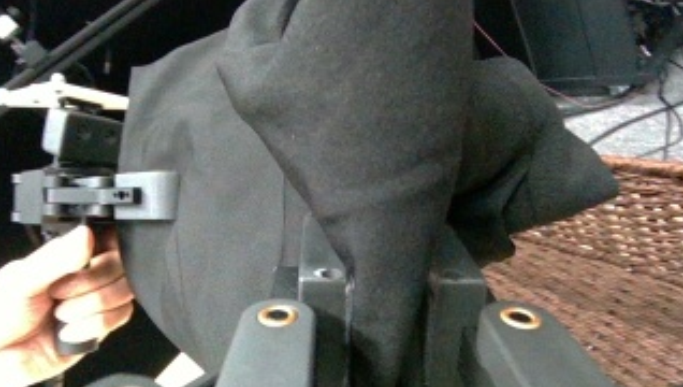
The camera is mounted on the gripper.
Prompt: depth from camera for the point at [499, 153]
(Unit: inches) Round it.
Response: Roughly 4 in

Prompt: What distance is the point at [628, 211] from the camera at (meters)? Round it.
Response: Roughly 0.34 m

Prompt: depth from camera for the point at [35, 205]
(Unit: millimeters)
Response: Roughly 252 mm

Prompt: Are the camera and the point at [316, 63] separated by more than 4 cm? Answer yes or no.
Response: Yes

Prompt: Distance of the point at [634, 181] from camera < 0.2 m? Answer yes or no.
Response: No

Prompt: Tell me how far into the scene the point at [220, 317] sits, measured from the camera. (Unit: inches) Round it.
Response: Roughly 6 in

